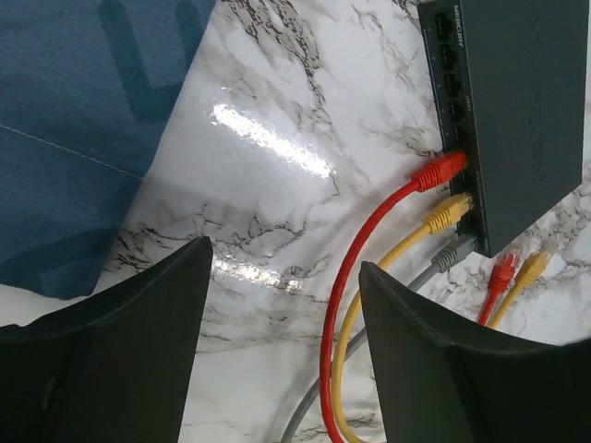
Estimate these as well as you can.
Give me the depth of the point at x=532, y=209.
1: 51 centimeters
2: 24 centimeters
2

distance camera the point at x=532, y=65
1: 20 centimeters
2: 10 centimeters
1

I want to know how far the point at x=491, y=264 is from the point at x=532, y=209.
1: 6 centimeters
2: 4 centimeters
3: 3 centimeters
1

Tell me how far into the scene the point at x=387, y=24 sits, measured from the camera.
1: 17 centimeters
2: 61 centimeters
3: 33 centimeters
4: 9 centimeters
1

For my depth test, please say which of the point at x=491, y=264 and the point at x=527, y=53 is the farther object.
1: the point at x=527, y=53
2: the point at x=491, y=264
2

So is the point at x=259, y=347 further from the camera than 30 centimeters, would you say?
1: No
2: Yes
1

